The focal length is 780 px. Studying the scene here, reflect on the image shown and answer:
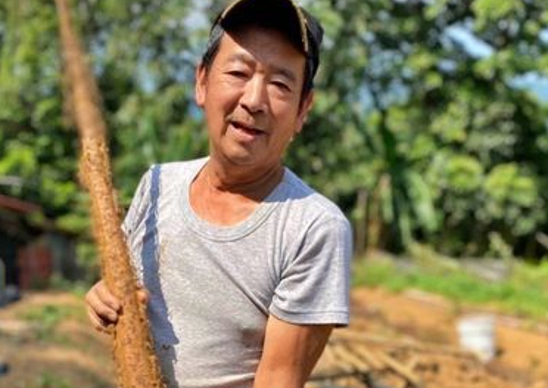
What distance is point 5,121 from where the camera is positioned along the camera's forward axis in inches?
678

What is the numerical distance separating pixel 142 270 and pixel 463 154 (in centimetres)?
1548

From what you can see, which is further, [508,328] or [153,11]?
[153,11]

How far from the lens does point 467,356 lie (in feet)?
25.6

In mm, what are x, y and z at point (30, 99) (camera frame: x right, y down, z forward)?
(-5213, -2016, 16613)

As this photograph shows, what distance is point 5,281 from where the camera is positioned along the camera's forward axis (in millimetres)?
14733

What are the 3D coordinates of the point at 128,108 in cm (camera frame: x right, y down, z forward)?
(-289, -170, 1554)

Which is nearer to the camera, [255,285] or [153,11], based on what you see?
[255,285]

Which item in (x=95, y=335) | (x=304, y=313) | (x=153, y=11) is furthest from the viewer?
(x=153, y=11)

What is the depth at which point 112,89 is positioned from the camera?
55.5 feet

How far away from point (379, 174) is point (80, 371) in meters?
10.3

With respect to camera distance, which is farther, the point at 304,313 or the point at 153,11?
the point at 153,11

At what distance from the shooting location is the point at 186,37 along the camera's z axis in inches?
613

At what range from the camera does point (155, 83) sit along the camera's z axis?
1613 cm

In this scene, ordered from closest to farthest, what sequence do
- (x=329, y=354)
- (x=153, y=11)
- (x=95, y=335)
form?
(x=329, y=354) < (x=95, y=335) < (x=153, y=11)

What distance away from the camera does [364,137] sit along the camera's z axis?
636 inches

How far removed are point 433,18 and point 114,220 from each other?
15.8 meters

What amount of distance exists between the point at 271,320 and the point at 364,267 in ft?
46.0

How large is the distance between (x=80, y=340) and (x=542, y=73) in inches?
424

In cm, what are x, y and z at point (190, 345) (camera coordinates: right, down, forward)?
(-15, 27, 138)

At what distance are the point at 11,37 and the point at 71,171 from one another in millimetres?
3445

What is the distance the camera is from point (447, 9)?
16872 millimetres

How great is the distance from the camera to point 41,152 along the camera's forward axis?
16935mm
